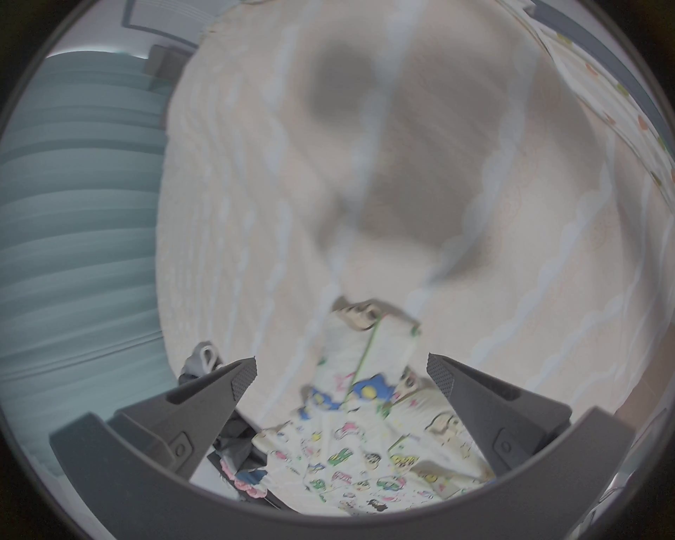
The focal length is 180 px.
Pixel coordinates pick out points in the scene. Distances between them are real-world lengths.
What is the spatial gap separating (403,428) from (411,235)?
0.211 metres

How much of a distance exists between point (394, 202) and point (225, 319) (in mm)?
370

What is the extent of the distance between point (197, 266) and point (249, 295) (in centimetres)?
23.3

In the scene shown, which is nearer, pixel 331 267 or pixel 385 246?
pixel 385 246

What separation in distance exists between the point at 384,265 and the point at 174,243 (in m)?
0.658

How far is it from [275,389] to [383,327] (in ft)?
0.848

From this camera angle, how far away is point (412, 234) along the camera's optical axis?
0.395ft

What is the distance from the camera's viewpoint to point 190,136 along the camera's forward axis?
0.229 m

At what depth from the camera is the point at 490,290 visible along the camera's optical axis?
10.8 cm

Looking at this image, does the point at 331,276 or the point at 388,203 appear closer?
the point at 388,203

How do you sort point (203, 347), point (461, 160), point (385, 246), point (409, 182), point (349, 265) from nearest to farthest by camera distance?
point (461, 160)
point (409, 182)
point (385, 246)
point (349, 265)
point (203, 347)

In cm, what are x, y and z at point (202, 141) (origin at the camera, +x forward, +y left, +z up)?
(21.8, 22.2, 21.4)

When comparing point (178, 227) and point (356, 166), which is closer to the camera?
point (356, 166)

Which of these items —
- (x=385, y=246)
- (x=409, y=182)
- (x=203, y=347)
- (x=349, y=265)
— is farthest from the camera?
(x=203, y=347)

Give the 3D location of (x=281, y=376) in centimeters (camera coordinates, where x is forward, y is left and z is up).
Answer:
(26.3, 9.0, -17.2)

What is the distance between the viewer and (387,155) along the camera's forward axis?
3.82 inches

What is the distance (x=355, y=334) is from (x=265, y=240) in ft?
0.514

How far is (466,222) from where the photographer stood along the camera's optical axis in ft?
0.307

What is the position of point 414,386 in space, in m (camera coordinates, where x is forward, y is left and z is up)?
(0.147, -0.074, -0.111)

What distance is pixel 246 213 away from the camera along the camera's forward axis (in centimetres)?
22.8

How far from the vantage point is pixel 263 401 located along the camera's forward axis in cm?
31.6

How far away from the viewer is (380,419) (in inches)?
6.79

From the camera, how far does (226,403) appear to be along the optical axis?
60 mm
